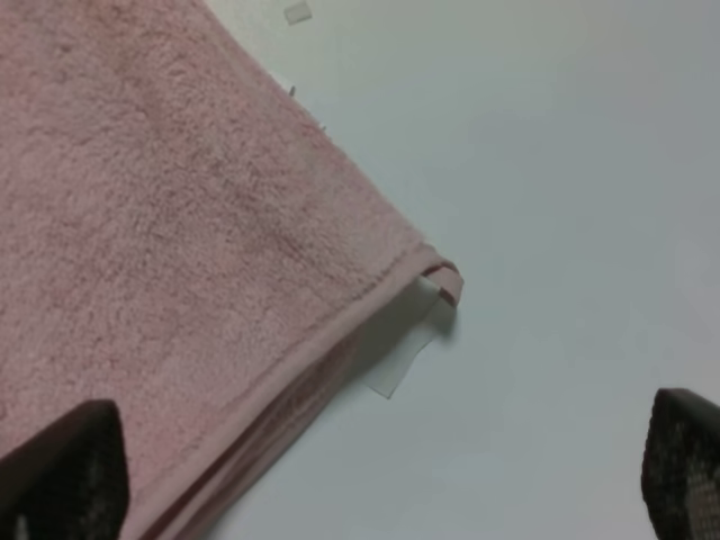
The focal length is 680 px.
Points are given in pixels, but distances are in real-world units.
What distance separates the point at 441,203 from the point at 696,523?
0.498ft

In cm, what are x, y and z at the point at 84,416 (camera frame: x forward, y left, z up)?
(9.9, 4.0, -2.1)

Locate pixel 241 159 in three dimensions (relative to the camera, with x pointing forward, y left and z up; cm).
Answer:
(18.5, 3.3, 3.0)

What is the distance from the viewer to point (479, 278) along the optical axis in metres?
0.23

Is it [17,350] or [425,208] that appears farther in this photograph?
[425,208]

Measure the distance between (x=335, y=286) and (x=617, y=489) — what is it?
127 mm

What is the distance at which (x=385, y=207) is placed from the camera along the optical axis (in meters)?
0.21

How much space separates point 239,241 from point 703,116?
19.9cm

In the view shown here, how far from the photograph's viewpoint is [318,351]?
185 millimetres

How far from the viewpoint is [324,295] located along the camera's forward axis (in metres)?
0.19

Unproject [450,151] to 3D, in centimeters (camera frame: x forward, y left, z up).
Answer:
(23.9, -3.0, 4.2)

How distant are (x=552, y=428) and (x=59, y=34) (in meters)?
0.19

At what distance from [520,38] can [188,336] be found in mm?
163

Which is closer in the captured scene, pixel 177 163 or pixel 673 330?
pixel 177 163

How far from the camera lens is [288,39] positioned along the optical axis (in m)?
0.23

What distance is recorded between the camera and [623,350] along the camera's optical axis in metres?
0.25

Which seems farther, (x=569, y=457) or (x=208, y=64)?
(x=569, y=457)

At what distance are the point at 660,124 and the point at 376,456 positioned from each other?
16.9cm

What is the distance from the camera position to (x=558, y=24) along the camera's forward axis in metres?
0.26

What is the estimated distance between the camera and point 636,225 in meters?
0.26

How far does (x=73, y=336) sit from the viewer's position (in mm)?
182
